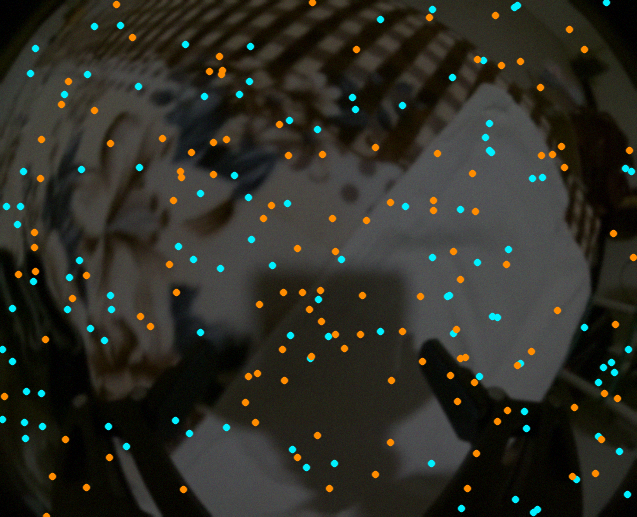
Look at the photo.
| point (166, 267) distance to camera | 0.14 m |
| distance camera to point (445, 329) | 0.15 m |
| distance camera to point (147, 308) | 0.14 m |
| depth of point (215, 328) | 0.14 m |
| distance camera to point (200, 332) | 0.14 m |
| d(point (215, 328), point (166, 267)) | 0.05 m |
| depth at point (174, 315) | 0.14 m |
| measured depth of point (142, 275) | 0.13 m |
